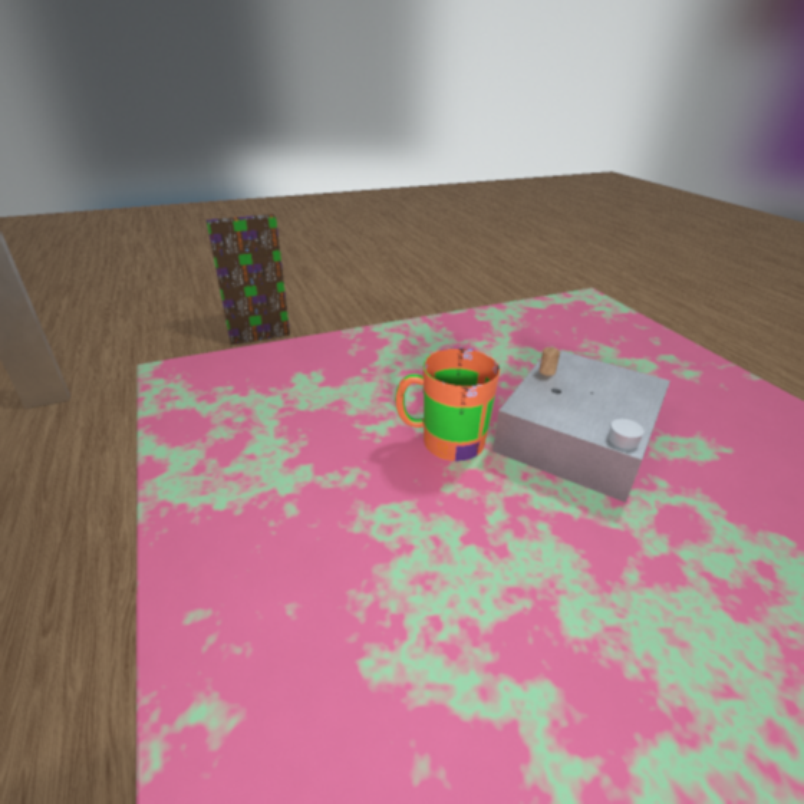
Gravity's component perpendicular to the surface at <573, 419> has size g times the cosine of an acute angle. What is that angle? 0°
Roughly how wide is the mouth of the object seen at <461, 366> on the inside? 7 cm
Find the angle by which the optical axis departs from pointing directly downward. 55°
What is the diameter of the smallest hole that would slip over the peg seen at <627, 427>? 3 cm
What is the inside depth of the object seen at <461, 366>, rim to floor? 9 cm
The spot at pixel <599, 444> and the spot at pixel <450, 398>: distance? 14 cm
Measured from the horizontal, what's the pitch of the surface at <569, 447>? 90°
